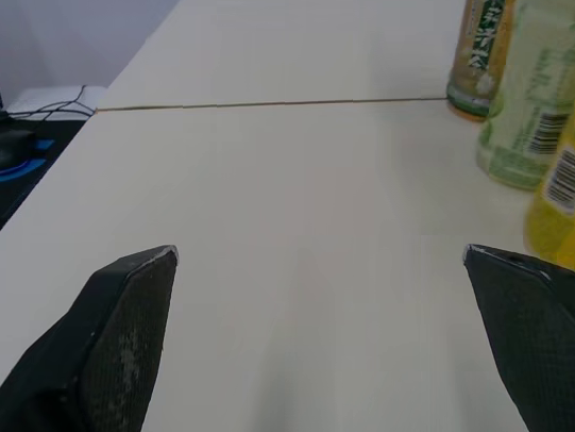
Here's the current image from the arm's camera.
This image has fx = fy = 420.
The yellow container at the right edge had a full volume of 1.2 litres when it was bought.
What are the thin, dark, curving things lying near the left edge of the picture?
They look like black cables or wires.
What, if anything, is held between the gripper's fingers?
The gripper is holding nothing; its fingers are open and apart.
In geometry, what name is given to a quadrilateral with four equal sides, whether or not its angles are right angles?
It is called a rhombus.
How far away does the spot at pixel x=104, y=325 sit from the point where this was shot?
around 6.4 cm
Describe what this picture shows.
A mostly bare white tabletop is seen between two dark gripper fingers, with drink containers on the right and some dark items and cables on the far left.
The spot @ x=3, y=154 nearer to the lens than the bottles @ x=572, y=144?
no
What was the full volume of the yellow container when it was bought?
1.2 litres
